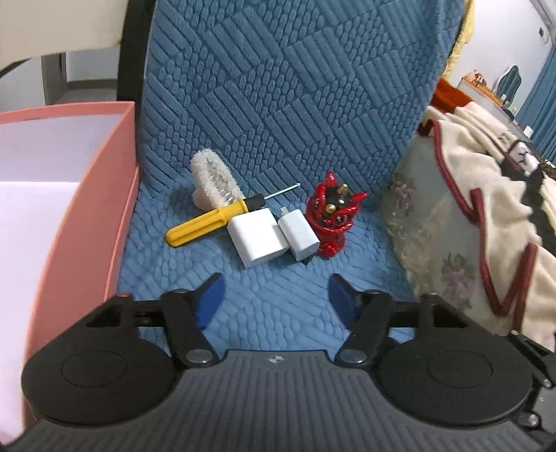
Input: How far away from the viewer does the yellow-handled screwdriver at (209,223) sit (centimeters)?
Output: 28cm.
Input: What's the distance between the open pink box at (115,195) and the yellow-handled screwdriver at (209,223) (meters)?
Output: 0.11m.
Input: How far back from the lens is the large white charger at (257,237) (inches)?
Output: 11in.
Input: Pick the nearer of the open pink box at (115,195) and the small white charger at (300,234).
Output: The open pink box.
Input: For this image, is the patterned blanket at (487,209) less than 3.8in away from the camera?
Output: No.
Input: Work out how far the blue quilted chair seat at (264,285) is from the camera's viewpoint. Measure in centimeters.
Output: 27cm.
